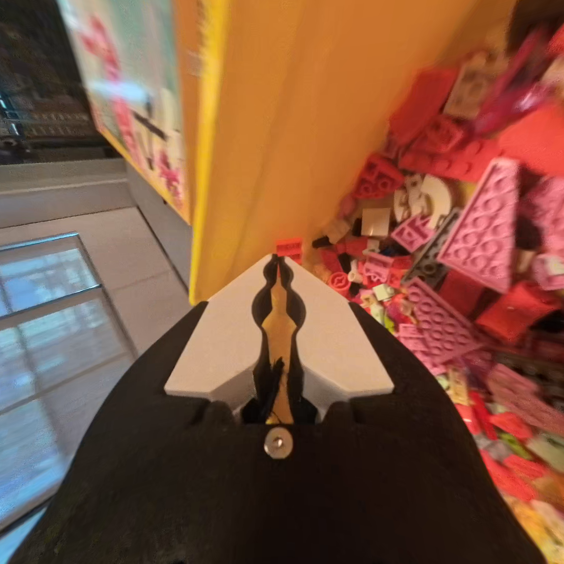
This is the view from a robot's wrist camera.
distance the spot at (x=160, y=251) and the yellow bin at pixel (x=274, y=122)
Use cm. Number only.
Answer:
326.4
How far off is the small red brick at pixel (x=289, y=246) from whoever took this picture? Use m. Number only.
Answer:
0.146
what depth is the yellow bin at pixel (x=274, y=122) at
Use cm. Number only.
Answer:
8.2
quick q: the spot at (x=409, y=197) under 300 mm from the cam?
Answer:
yes
